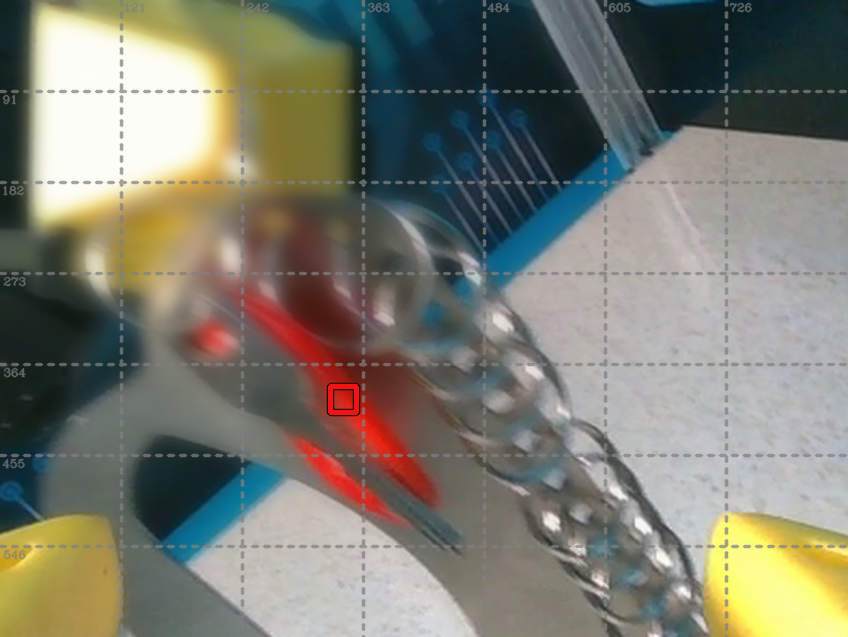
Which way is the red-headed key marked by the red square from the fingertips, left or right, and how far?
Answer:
0.9 centimeters to the left.
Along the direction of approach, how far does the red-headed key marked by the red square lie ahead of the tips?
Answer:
2.4 centimeters.
